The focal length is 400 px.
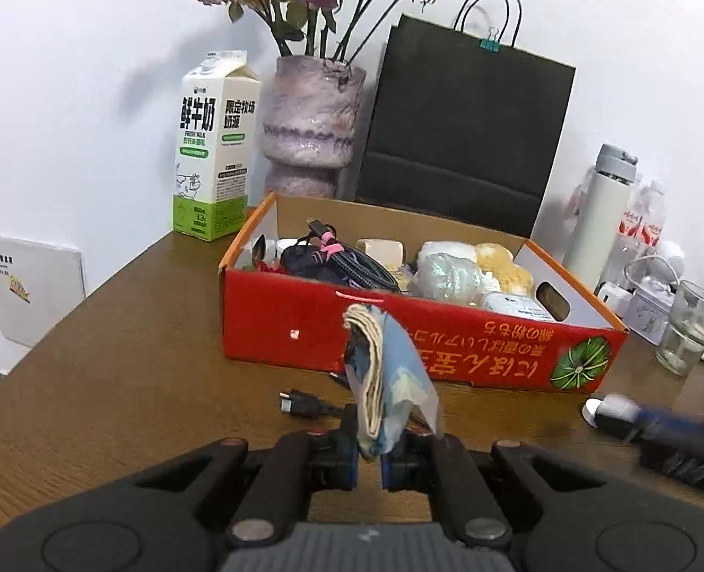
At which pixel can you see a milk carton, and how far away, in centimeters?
(214, 147), 40.9 centimeters

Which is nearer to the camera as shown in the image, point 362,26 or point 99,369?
point 99,369

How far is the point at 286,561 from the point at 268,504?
0.64 inches

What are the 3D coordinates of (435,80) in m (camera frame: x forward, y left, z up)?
(0.459, -0.105, 0.269)

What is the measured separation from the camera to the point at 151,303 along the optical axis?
0.321 m

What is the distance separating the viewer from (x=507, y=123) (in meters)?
0.466

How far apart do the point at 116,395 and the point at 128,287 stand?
0.496 ft

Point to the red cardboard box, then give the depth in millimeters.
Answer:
(304, 335), 262 millimeters

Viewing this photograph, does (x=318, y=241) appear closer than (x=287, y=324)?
No

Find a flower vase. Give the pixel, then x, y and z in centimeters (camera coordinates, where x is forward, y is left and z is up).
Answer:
[311, 120], at (47.0, 5.2, 21.0)

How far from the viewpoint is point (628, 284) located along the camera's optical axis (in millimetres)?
595

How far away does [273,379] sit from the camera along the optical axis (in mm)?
264

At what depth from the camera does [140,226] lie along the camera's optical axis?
0.685 m

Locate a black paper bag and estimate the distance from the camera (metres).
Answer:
[459,120], 0.475 metres

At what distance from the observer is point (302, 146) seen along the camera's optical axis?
483 millimetres

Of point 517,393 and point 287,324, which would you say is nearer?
point 287,324

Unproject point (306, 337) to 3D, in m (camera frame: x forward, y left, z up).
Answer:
(0.263, 0.031, -0.034)

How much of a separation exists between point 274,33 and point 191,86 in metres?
0.128

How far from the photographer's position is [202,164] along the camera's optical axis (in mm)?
422

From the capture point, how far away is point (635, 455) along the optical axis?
23.6 cm

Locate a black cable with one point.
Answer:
(303, 403)

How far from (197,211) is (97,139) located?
1.319 ft
